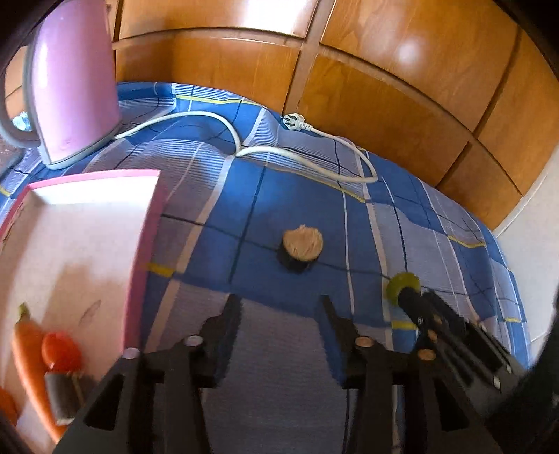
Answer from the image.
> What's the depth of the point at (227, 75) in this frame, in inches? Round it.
Estimated at 11 inches.
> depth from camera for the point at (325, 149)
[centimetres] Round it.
Maybe 28 centimetres.
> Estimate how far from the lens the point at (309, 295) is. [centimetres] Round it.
The depth is 16 centimetres.
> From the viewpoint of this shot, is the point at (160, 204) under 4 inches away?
Nope
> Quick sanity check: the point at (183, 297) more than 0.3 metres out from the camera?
Nope
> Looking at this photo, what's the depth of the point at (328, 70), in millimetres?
Around 262 millimetres.
